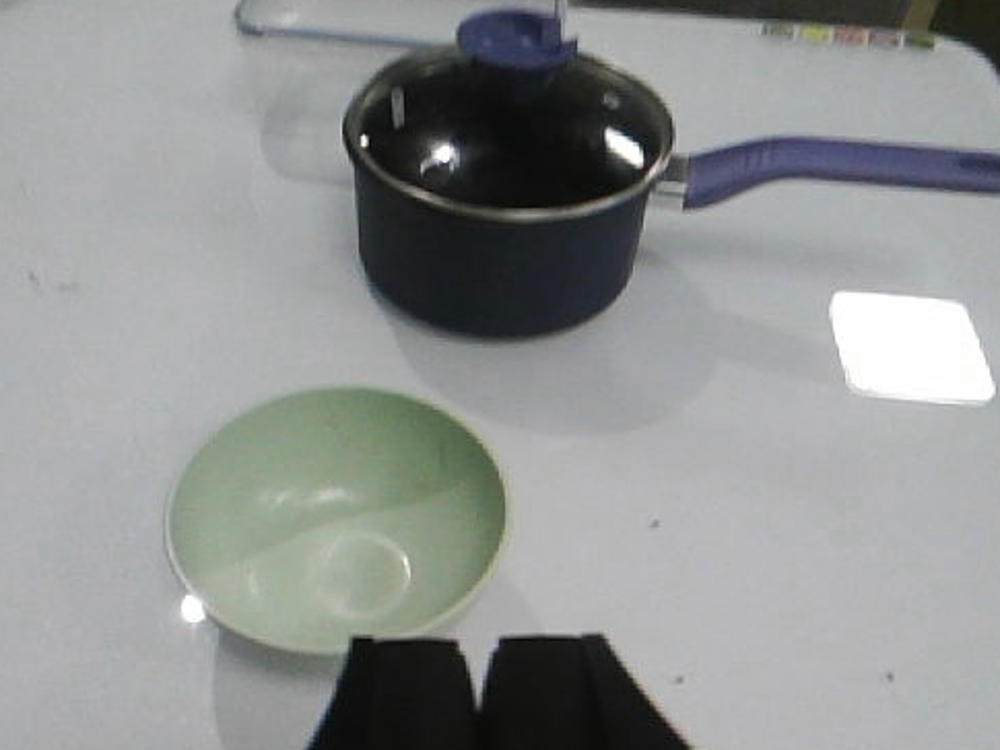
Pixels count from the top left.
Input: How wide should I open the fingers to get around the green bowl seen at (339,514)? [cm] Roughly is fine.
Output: My estimate is 13cm.
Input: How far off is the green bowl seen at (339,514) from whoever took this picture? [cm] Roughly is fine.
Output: Around 47cm.
